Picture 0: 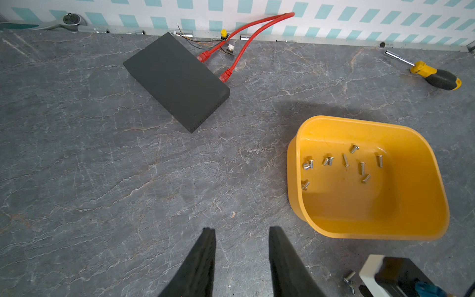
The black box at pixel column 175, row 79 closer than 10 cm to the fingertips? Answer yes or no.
No.
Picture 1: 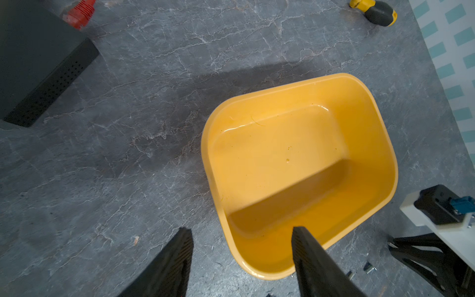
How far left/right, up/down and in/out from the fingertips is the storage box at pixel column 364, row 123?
18.5 cm to the right, 0.3 cm up, 16.9 cm forward.
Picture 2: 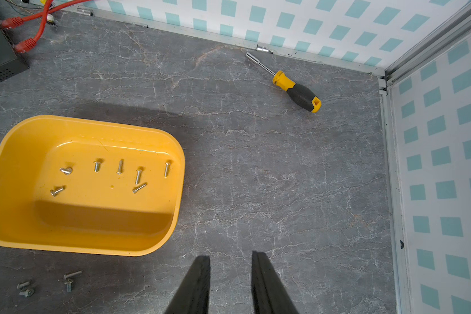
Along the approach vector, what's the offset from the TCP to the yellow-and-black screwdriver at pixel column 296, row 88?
Approximately 34.2 cm.
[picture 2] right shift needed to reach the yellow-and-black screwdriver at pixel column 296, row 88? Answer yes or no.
Yes.
